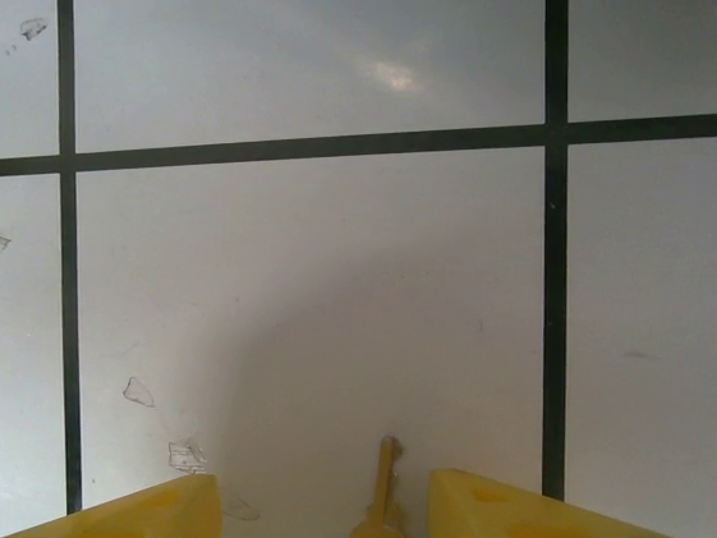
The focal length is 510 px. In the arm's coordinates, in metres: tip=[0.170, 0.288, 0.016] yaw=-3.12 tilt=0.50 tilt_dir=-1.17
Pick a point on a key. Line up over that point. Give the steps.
Key: pixel (380, 518)
Spot straight below the gripper: (330, 483)
Gap right in the picture ≈ 0.010 m
Gap up in the picture ≈ -0.007 m
Picture right, in the arm's axes = (cos(yaw), sin(yaw)) = (cos(-3.12), sin(-3.12)) = (-1.000, -0.022)
Picture up, in the arm's axes = (-sin(yaw), cos(yaw)) = (0.022, -1.000)
Move = gap right * picture right + gap up * picture up = 0.010 * (-1.000, -0.022) + (-0.007) * (0.022, -1.000) = (-0.010, 0.007) m
New position = tip + move = (0.170, 0.288) + (-0.010, 0.007) = (0.160, 0.295) m
Length of the move = sqrt((-0.010)^2 + 0.007^2) = 0.012 m
Already lined up (within 0.02 m)? 0.012 < 0.02, so yes
